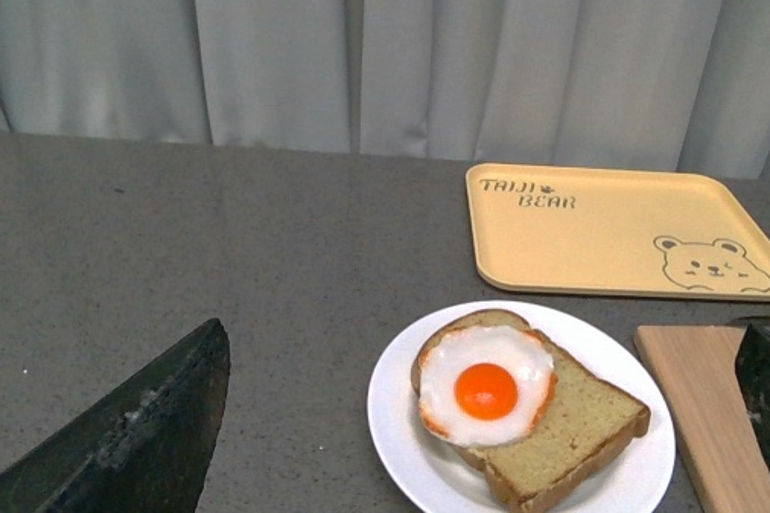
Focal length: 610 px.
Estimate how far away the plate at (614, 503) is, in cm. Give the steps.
Actual span ≈ 19.8 cm
Edge pixels: (381, 358), (661, 498)
Apparent span = √((661 − 381)² + (498 − 358)²) = 313 px
Depth = focal length × actual span / apparent span = 610 × 19.8 / 313 = 38.6 cm
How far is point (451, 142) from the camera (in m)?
0.756
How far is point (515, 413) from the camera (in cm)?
37.3
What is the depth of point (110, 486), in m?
0.068
